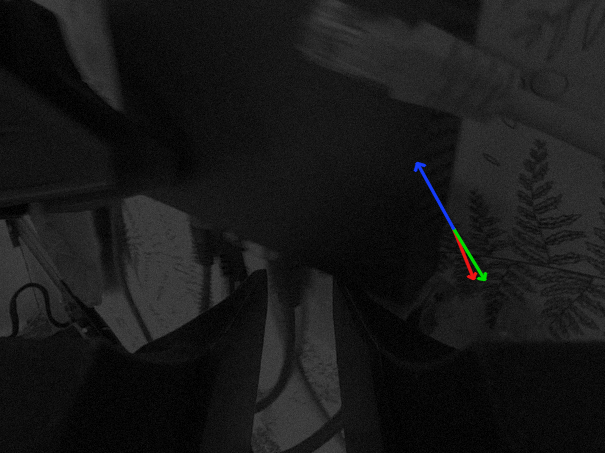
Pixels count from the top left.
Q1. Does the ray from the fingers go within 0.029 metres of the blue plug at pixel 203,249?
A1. no

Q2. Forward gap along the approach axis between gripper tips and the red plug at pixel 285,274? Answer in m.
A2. About 0.007 metres, forward only.

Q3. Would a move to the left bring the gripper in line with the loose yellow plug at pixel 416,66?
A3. no

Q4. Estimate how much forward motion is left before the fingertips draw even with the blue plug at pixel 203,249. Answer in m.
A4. 0.034 metres in the pointing direction.

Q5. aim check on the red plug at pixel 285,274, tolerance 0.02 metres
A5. yes

